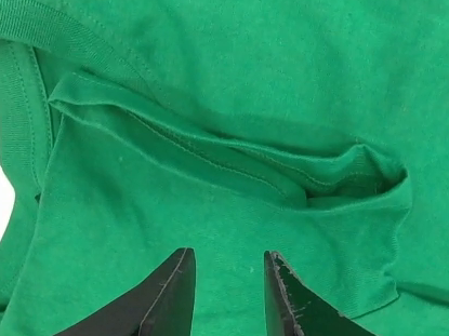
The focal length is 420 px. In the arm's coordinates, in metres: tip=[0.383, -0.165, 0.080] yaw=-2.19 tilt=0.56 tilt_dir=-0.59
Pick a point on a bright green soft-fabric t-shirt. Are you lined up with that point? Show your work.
Bright green soft-fabric t-shirt: at (356, 101)
Where the gripper would land: (235, 205)
Offset right in the picture: about 0.056 m
Offset up in the picture: about 0.049 m
Picture right, in the arm's axes = (cos(yaw), sin(yaw)) = (cos(-2.19), sin(-2.19)) = (-0.580, -0.814)
Picture up, in the arm's axes = (-sin(yaw), cos(yaw)) = (0.814, -0.580)
Move = offset right * picture right + offset up * picture up = 0.056 * (-0.580, -0.814) + 0.049 * (0.814, -0.580) = (0.007, -0.074) m
New position = tip + move = (0.383, -0.165) + (0.007, -0.074) = (0.390, -0.239) m
Distance to move = sqrt(0.007^2 + (-0.074)^2) = 0.074 m
Lined up (within 0.02 m)? 0.074 >= 0.02, so no
